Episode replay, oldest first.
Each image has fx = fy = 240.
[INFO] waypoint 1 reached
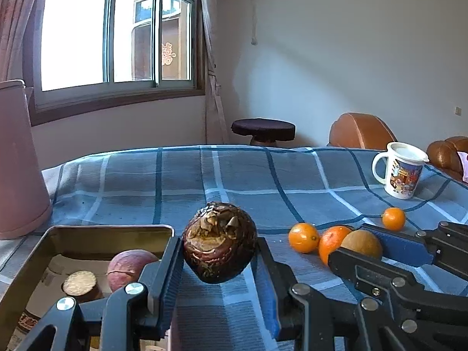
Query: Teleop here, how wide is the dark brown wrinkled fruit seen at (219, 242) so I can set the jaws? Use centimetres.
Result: Close to 3.4 centimetres.
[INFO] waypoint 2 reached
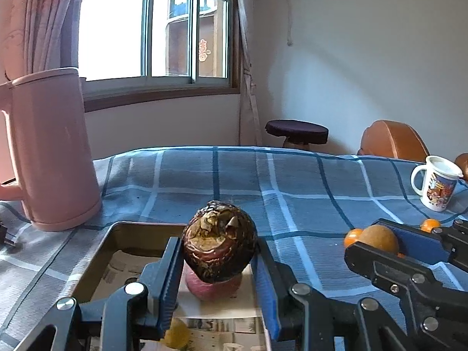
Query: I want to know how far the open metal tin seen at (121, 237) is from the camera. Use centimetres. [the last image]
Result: Roughly 24.8 centimetres from the viewpoint.
